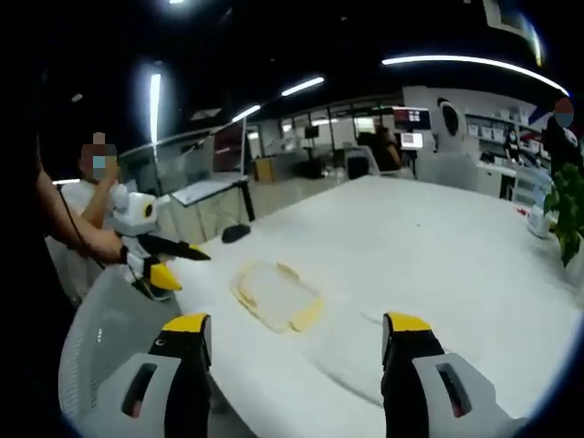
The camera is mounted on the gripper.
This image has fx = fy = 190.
Q1. how far between the spot at <362, 278> and the spot at <328, 173>
(Unit: metres) Just the number.
A1. 4.64

Q2. Please determine how far apart the spot at <298, 194> and the spot at <267, 147> are. (Unit: metres) Just the number.
A2. 2.36

Q3. How far does the camera sit from the spot at <267, 147>, in metres? Just the number.
A3. 5.13

Q4. What's the distance to the spot at <308, 161> from the camera position, in metres? Just the number.
A4. 4.85

Q5. farther from camera: the spot at <298, 194> or the spot at <362, 278>?
A5. spot at <298, 194>

Q6. Which of the two, the spot at <328, 173> or the spot at <399, 207>, is further from the camera?
A6. spot at <328, 173>

Q7. Not the pixel distance, the real one: how far is the spot at <308, 161> from the spot at <399, 207>, in metres? Just the number.
A7. 4.50

Q8. Estimate the camera's range to the spot at <231, 264>. (Unit: metres) Just the number.
A8. 0.45

